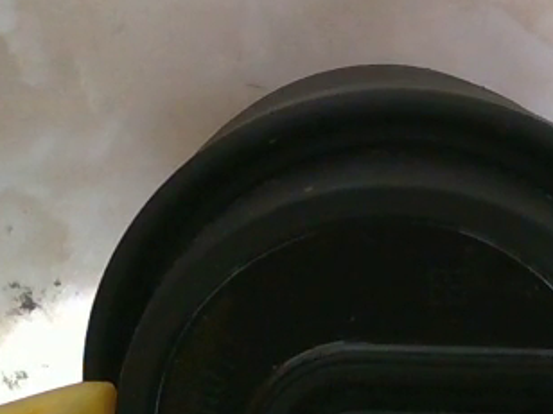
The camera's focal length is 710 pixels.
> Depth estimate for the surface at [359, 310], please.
8.4 centimeters
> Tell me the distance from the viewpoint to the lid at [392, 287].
8.2 centimeters
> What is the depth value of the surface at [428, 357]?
8.2 centimeters
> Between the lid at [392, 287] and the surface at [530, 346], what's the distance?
1.8 centimeters
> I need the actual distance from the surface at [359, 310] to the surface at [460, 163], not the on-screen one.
2.2 centimeters
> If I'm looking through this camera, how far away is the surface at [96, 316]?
10.5 centimeters
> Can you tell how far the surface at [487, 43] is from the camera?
13.1 centimeters
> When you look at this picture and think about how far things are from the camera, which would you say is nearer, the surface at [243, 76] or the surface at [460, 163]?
the surface at [460, 163]
